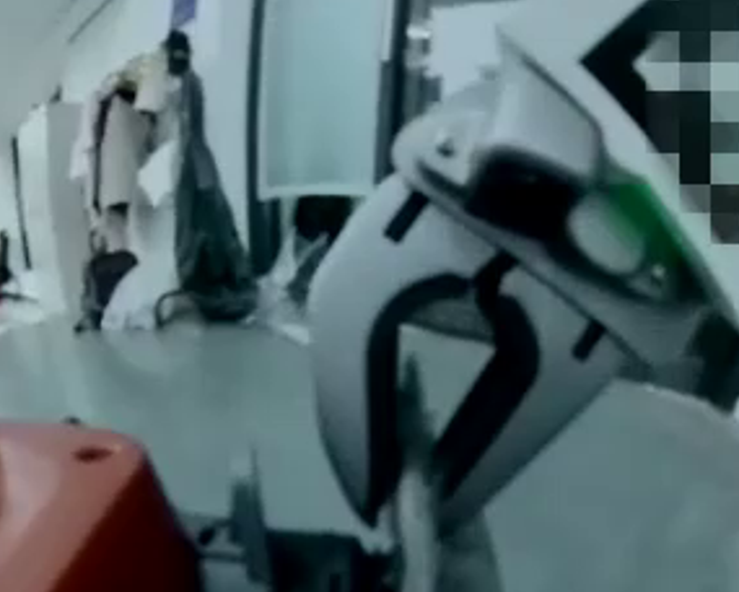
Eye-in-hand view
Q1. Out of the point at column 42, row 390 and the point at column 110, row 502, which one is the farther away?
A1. point at column 42, row 390

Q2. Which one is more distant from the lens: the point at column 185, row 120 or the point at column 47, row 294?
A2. point at column 47, row 294

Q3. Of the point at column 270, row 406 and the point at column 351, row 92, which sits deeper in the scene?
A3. point at column 351, row 92

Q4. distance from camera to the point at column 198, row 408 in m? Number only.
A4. 1.031

